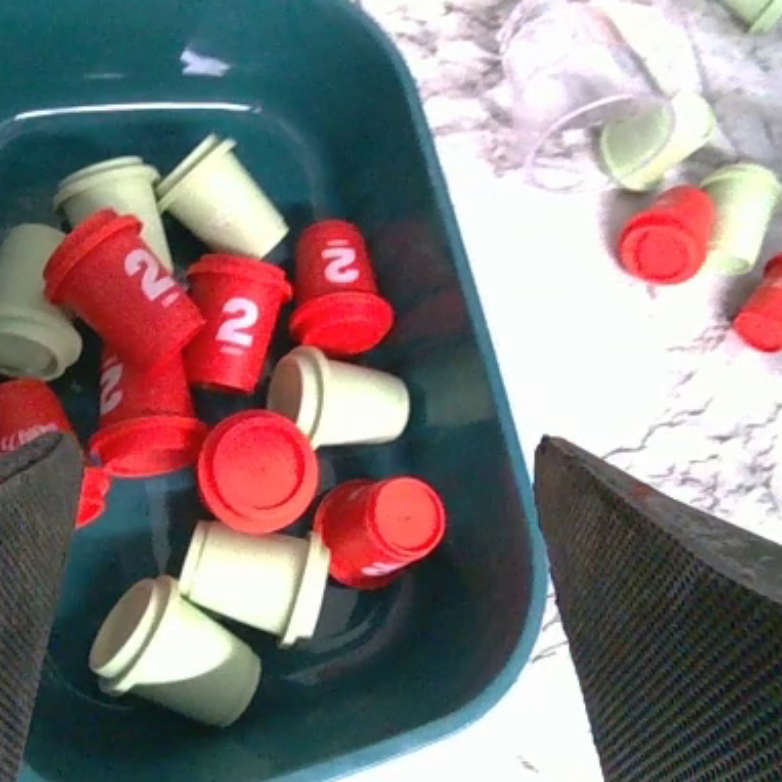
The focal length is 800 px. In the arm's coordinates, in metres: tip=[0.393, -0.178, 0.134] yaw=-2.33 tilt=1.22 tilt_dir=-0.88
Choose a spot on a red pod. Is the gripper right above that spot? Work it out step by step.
Red pod: at (242, 291)
Spot straight below the gripper: (173, 526)
Error right in the picture ≈ 0.014 m
Error up in the picture ≈ 0.072 m
Picture right, in the arm's axes = (cos(yaw), sin(yaw)) = (cos(-2.33), sin(-2.33)) = (-0.688, -0.725)
Picture up, in the arm's axes = (-sin(yaw), cos(yaw)) = (0.725, -0.688)
Move = error right × picture right + error up × picture up = 0.014 × (-0.688, -0.725) + 0.072 × (0.725, -0.688) = (0.043, -0.060) m
New position = tip + move = (0.393, -0.178) + (0.043, -0.060) = (0.436, -0.238) m
Length of the move = √(0.043² + (-0.060)²) = 0.074 m
Lined up (within 0.02 m)? 0.074 ≥ 0.02, so no
